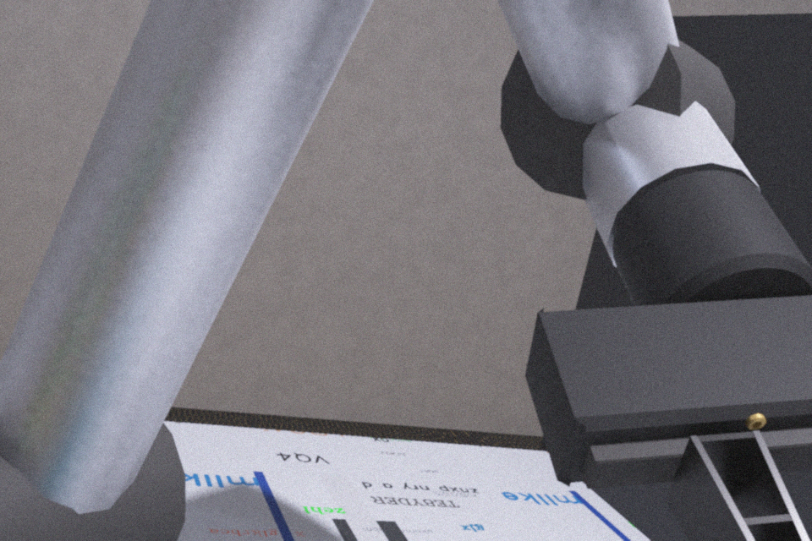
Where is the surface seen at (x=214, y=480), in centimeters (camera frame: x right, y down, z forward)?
(-12.6, 13.9, 62.2)

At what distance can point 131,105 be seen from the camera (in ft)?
0.801

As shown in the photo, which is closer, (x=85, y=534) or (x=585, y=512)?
(x=85, y=534)

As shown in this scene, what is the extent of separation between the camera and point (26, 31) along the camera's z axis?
2.600m

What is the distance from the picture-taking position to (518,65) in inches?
13.78

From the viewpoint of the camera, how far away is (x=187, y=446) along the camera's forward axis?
2.186 feet

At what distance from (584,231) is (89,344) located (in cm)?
321.4

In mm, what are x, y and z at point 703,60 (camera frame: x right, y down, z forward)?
(114, -81, 362)

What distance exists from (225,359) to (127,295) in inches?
111.32

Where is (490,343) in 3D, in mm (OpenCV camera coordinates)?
(300, 261, 3360)

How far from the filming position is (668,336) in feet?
0.848

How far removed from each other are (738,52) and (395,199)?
2.449 metres

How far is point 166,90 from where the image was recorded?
0.239m

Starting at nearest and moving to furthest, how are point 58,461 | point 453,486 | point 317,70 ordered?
point 317,70 → point 58,461 → point 453,486

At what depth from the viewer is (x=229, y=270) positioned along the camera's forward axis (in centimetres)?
27.2

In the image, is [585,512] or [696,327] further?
[585,512]

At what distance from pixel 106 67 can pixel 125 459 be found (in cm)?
260.5

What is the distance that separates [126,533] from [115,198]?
0.119 m

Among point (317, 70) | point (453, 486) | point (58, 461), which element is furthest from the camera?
point (453, 486)

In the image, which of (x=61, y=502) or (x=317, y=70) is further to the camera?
(x=61, y=502)

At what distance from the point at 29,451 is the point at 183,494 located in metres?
0.065

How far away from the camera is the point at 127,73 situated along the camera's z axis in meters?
0.248

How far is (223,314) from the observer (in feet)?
9.804
